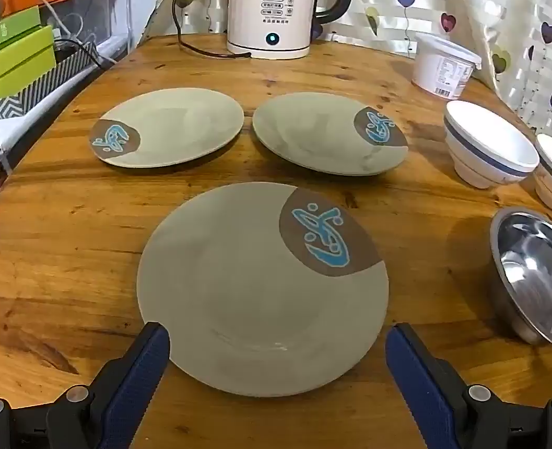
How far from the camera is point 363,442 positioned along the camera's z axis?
13.3 centimetres

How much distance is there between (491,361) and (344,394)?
107 millimetres

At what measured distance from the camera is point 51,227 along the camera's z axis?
20.9cm

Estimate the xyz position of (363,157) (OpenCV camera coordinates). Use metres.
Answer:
(0.079, -0.061, 0.279)

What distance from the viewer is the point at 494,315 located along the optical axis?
0.615 feet

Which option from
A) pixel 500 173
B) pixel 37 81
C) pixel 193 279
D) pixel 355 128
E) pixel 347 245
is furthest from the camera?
pixel 37 81

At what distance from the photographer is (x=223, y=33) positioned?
1.940ft

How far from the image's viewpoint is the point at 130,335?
16.3 cm

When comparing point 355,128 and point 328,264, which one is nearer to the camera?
point 328,264

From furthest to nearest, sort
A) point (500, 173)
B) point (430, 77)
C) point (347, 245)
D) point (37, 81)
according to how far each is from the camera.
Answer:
point (430, 77) > point (37, 81) > point (500, 173) > point (347, 245)

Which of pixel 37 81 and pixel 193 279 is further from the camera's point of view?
pixel 37 81

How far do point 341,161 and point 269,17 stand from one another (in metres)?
0.310

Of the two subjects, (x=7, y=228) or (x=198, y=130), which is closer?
(x=7, y=228)

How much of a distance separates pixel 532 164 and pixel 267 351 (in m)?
0.284

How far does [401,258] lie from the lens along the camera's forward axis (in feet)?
0.709

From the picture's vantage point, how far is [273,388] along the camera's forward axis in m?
0.141

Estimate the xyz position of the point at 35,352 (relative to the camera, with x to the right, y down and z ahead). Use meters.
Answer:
(-0.148, 0.076, 0.144)

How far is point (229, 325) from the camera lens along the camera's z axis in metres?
0.169

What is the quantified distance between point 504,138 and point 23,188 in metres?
0.502

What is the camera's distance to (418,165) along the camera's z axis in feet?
0.978

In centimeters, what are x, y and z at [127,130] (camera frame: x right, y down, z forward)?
(-14.5, -9.4, 28.2)

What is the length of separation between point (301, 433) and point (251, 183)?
0.554 feet

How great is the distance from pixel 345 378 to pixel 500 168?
0.223 metres
